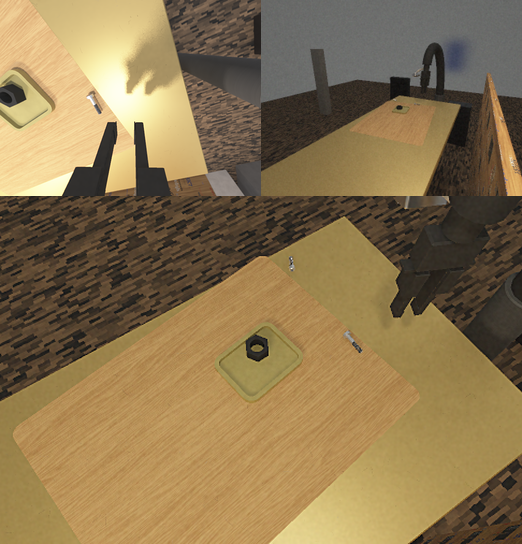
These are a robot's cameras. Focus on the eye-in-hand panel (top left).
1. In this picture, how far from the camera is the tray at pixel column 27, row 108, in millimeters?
254
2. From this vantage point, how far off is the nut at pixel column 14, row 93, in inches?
8.6
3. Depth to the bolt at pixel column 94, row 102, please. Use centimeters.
22.6
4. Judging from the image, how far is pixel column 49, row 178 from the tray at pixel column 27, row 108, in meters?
0.259
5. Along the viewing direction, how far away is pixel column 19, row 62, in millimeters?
217
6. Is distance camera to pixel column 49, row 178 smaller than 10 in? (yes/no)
no
